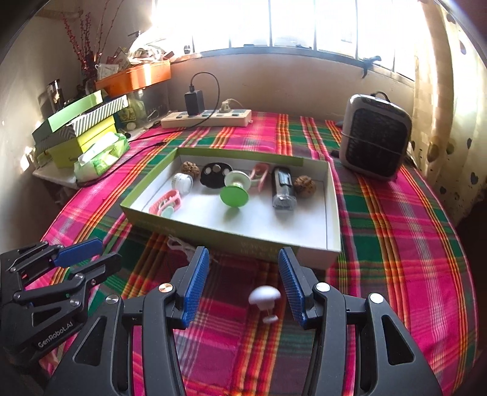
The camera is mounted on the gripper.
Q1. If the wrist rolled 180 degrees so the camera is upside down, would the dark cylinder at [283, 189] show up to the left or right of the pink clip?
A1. left

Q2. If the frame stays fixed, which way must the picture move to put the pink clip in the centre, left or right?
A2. right

